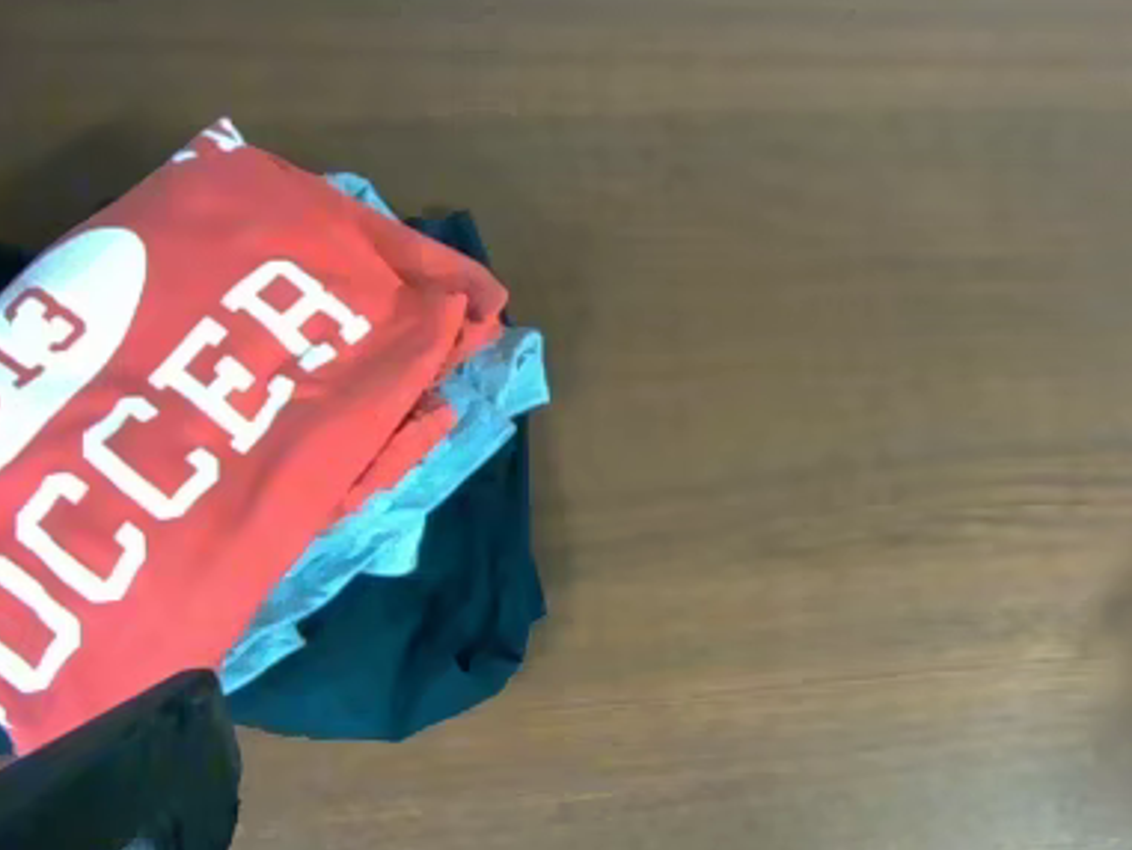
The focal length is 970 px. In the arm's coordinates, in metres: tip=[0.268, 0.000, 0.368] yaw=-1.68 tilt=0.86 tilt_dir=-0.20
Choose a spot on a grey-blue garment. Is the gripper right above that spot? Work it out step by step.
Grey-blue garment: at (467, 423)
Spot straight below the gripper: (611, 770)
Error right in the picture ~ -0.073 m
Error up in the picture ~ 0.144 m
Picture right, in the arm's axes = (cos(yaw), sin(yaw)) = (cos(-1.68), sin(-1.68)) = (-0.109, -0.994)
Picture up, in the arm's axes = (-sin(yaw), cos(yaw)) = (0.994, -0.109)
Move = error right * picture right + error up * picture up = -0.073 * (-0.109, -0.994) + 0.144 * (0.994, -0.109) = (0.151, 0.057) m
Target = tip + move = (0.268, 0.000) + (0.151, 0.057) = (0.419, 0.057) m
Length of the move = sqrt(0.151**2 + 0.057**2) = 0.161 m
Lined up (within 0.02 m)? 0.161 >= 0.02, so no
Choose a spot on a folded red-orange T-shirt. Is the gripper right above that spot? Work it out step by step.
Folded red-orange T-shirt: at (111, 462)
Spot straight below the gripper: (611, 770)
Error right in the picture ~ -0.194 m
Error up in the picture ~ 0.101 m
Picture right, in the arm's axes = (cos(yaw), sin(yaw)) = (cos(-1.68), sin(-1.68)) = (-0.109, -0.994)
Picture up, in the arm's axes = (-sin(yaw), cos(yaw)) = (0.994, -0.109)
Move = error right * picture right + error up * picture up = -0.194 * (-0.109, -0.994) + 0.101 * (0.994, -0.109) = (0.122, 0.182) m
Target = tip + move = (0.268, 0.000) + (0.122, 0.182) = (0.390, 0.182) m
Length of the move = sqrt(0.122**2 + 0.182**2) = 0.219 m
Lined up (within 0.02 m)? 0.219 >= 0.02, so no
